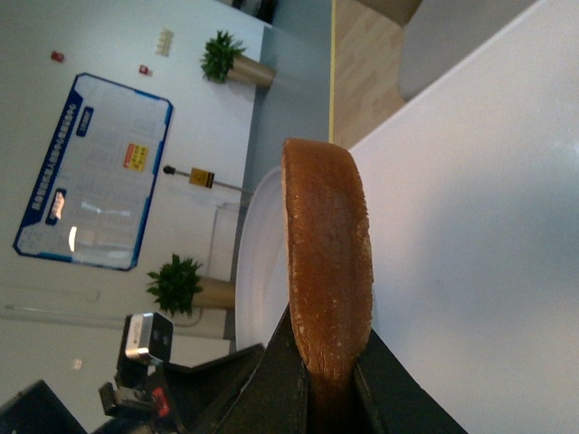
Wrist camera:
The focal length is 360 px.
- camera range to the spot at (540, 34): 48 cm
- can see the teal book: 0
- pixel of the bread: (327, 262)
